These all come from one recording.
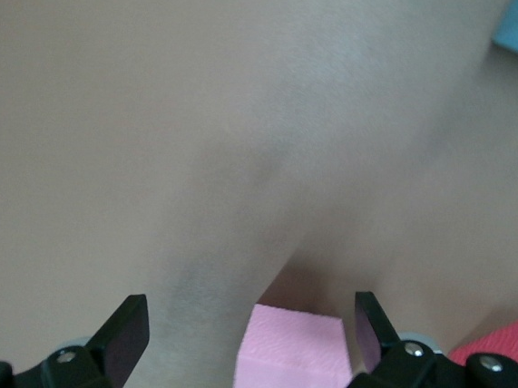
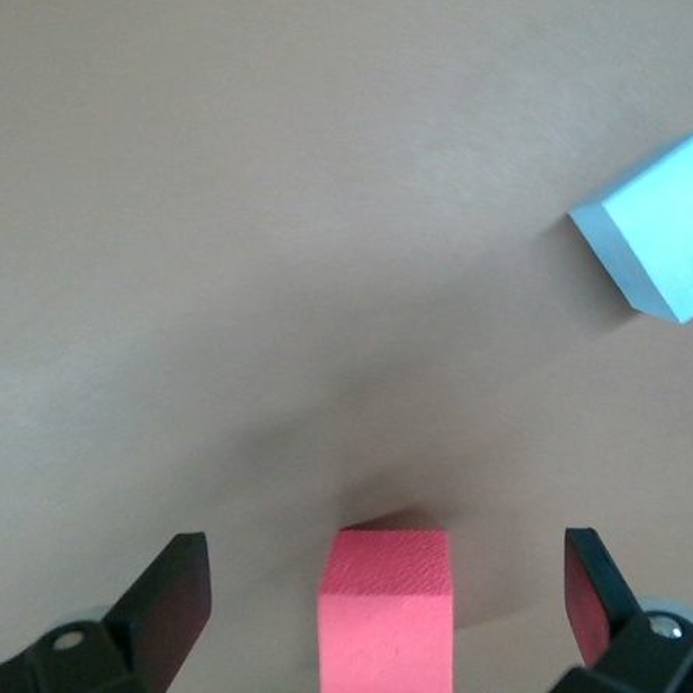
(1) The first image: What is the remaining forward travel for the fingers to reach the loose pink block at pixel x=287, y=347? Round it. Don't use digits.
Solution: Three centimetres.
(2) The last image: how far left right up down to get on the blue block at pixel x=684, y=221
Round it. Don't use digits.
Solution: Right twelve centimetres, up nine centimetres.
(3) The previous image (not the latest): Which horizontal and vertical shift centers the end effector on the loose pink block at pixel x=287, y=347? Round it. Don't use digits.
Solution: Right two centimetres, down five centimetres.
